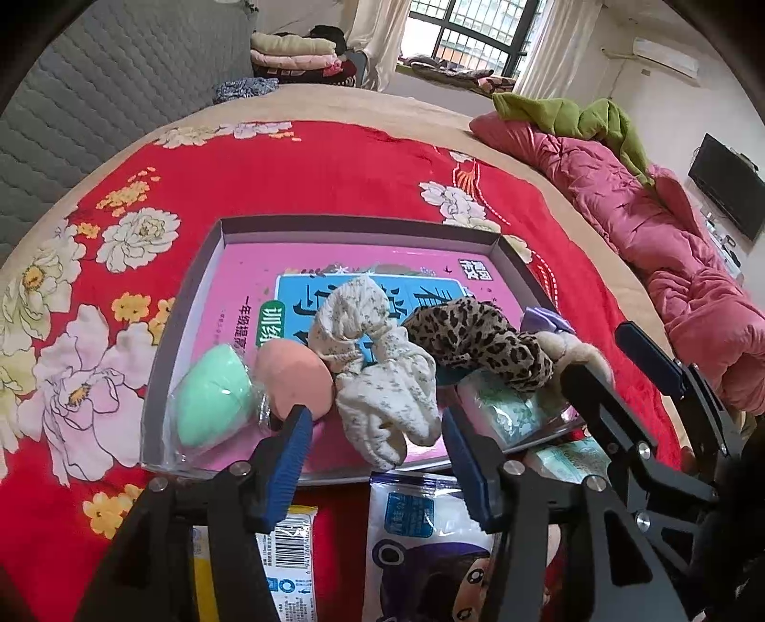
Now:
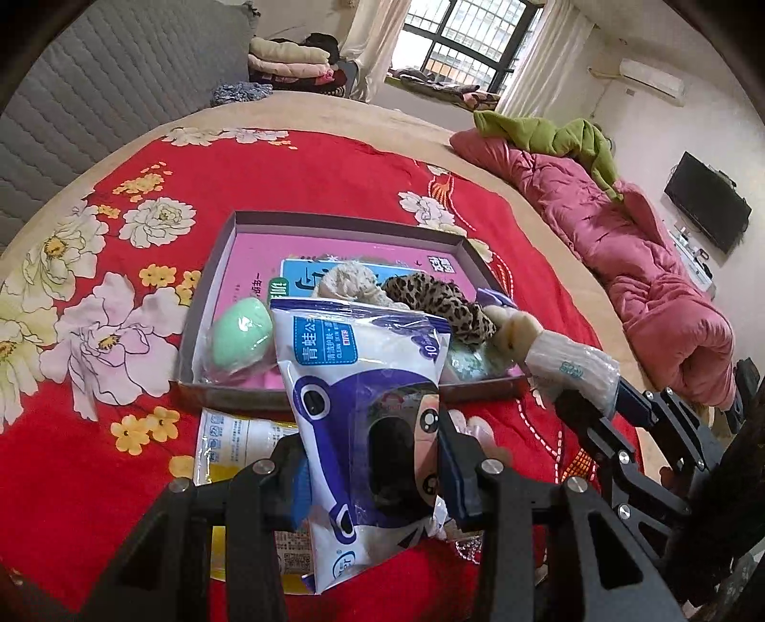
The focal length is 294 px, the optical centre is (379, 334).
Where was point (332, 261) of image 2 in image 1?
[340, 274]
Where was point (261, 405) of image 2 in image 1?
hidden
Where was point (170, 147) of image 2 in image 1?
[161, 150]
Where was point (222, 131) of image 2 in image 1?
[219, 128]
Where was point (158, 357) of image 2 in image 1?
[127, 417]
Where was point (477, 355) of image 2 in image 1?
[528, 403]
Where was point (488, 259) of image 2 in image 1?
[527, 259]
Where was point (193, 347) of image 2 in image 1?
[163, 411]
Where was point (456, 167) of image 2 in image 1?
[480, 152]
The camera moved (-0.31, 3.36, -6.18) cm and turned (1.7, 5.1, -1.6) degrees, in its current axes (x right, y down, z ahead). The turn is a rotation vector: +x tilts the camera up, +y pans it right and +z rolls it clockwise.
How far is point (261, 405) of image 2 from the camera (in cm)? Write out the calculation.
Match in image 1: hidden, so can't triangulate
Depth by eye ≈ 17.3 cm
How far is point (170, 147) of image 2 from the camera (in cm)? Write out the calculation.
Match in image 1: (161, 150)
Lens distortion: too large to triangulate
Depth by eye ≈ 37.2 cm
